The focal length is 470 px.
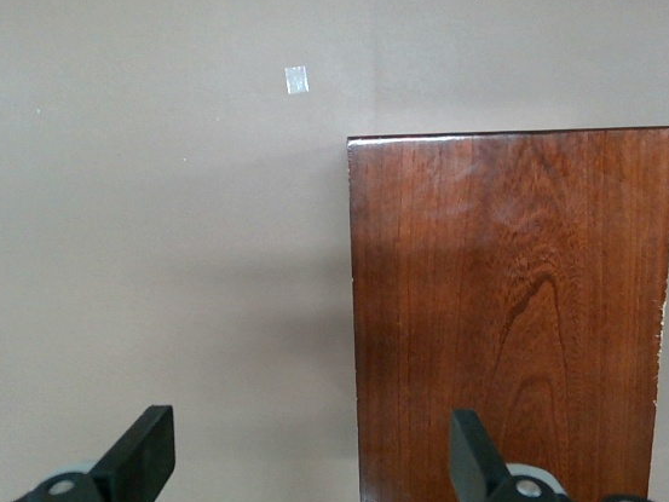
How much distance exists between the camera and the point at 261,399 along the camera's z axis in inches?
24.90

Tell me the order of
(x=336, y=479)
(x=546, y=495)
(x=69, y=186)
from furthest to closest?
1. (x=336, y=479)
2. (x=69, y=186)
3. (x=546, y=495)

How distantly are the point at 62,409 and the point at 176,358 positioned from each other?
0.587 feet

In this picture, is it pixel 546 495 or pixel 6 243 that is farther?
pixel 6 243

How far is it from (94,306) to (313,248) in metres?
0.297

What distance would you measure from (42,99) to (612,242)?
627mm

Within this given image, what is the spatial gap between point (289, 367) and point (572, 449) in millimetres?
344

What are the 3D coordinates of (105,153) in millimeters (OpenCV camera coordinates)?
(-279, -120, 571)

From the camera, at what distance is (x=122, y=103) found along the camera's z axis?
558mm

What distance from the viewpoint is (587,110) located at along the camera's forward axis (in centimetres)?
54.3

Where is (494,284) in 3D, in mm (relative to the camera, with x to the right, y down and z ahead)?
(129, 27, 376)

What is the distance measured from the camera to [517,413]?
39.8 cm

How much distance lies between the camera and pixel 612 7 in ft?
1.701

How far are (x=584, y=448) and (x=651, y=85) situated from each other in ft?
1.372

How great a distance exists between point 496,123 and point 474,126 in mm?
26

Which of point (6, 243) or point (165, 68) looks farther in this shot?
point (6, 243)

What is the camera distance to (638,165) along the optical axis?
1.154 ft

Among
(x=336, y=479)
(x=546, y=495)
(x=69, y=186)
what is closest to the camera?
(x=546, y=495)

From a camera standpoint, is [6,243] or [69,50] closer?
[69,50]

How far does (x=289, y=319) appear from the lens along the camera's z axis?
1.995 feet

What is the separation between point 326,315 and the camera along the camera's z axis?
0.605 meters

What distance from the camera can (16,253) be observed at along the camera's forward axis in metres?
0.601

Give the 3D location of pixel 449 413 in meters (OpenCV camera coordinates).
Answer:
(0.098, 0.138, 0.399)
